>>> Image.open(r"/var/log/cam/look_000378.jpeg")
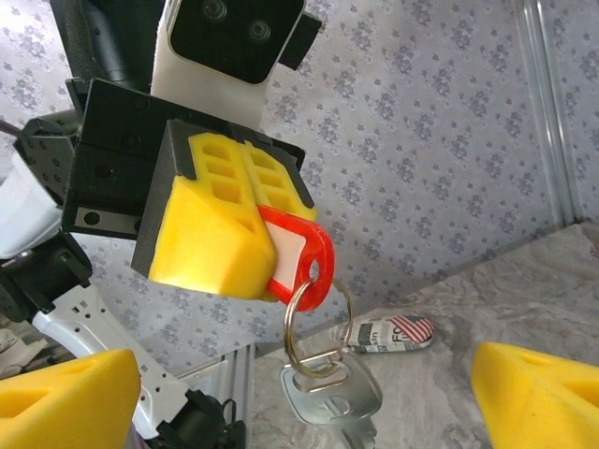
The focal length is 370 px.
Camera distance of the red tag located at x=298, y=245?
0.093 m
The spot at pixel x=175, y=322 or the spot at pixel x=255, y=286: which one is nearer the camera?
The spot at pixel x=255, y=286
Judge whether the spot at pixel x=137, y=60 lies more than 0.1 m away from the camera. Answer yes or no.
Yes
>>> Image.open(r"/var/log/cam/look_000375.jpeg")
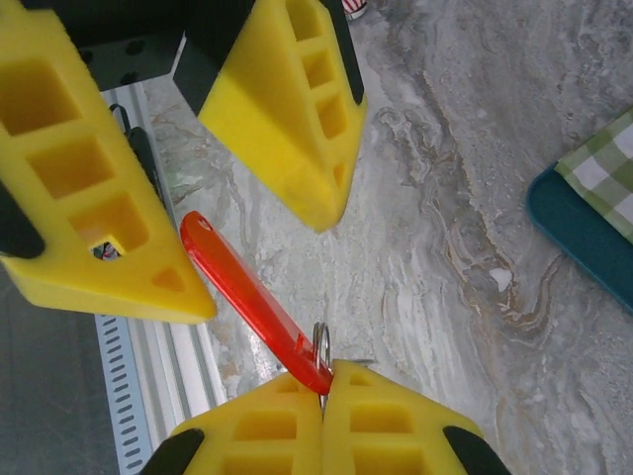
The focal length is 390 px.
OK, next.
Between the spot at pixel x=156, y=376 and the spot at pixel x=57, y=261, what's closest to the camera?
The spot at pixel x=57, y=261
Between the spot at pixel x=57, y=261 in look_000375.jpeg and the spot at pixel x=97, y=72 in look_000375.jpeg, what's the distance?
0.078 m
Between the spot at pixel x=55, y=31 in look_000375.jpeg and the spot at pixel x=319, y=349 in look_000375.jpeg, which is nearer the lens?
The spot at pixel x=55, y=31 in look_000375.jpeg
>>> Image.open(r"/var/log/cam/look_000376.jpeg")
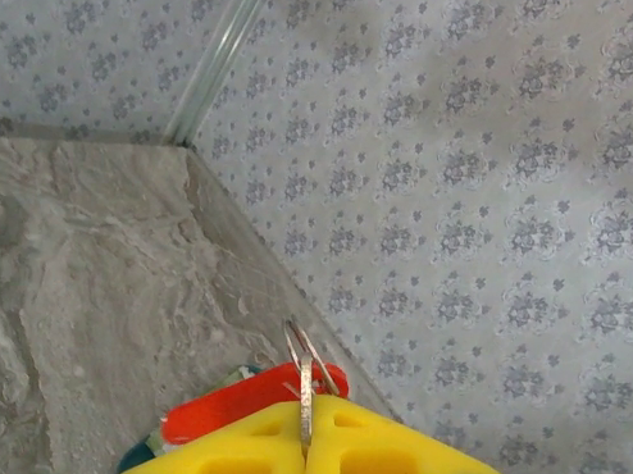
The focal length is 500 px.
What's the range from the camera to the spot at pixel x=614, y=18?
0.517 m
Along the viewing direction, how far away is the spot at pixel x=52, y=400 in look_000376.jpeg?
0.436 m
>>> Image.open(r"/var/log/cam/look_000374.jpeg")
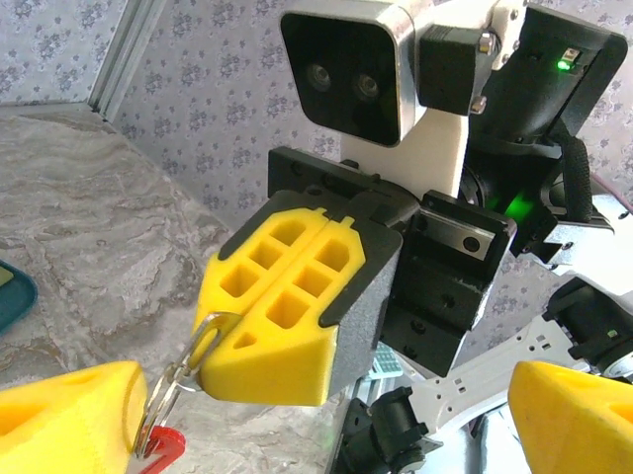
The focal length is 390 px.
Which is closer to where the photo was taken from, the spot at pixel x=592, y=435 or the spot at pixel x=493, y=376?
The spot at pixel x=592, y=435
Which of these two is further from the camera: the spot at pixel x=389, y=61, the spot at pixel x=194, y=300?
The spot at pixel x=194, y=300
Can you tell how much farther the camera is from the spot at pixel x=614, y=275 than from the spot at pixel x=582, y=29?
0.127 m
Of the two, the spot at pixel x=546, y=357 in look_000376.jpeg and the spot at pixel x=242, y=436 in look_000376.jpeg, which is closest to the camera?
The spot at pixel x=242, y=436 in look_000376.jpeg
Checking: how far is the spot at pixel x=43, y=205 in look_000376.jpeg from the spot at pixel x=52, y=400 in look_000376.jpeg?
0.259 m
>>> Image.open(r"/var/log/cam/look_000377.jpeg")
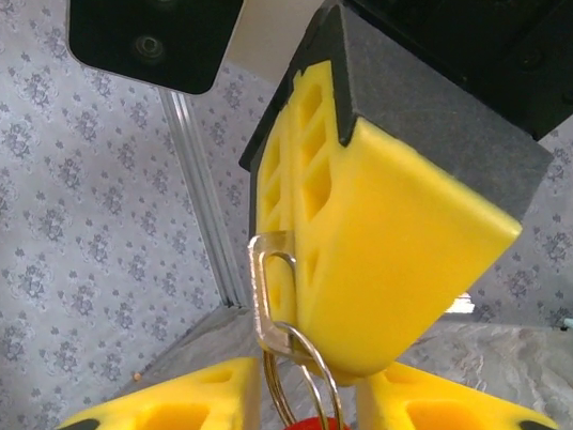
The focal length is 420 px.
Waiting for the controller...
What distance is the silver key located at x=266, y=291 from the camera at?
0.079 m
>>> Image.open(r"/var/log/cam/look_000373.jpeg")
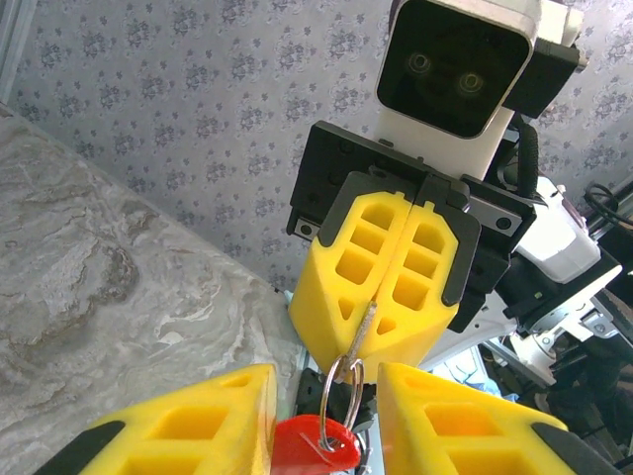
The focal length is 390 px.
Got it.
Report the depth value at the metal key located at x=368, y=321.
0.111 m
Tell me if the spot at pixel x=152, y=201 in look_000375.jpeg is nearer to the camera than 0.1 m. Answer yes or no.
Yes
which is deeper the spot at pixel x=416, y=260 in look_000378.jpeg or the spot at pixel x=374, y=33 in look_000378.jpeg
The spot at pixel x=416, y=260 in look_000378.jpeg
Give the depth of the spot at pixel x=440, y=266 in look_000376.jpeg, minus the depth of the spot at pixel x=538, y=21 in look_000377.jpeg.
0.555 m
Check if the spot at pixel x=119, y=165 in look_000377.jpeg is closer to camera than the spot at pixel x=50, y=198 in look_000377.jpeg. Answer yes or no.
No
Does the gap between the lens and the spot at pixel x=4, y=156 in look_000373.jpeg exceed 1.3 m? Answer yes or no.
No
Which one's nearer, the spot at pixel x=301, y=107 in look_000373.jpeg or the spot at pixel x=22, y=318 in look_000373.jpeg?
The spot at pixel x=22, y=318 in look_000373.jpeg
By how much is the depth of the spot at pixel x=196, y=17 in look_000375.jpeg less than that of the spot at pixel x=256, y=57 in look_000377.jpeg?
0.028 m
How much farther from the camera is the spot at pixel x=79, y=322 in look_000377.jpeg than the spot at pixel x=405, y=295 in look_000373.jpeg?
0.545 m
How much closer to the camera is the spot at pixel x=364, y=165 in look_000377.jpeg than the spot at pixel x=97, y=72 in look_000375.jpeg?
0.049 m
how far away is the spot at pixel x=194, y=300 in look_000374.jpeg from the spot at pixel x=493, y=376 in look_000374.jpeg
0.417 m
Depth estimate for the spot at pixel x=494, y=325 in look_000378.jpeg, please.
0.569 m
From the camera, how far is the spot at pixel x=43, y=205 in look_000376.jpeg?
0.592 m
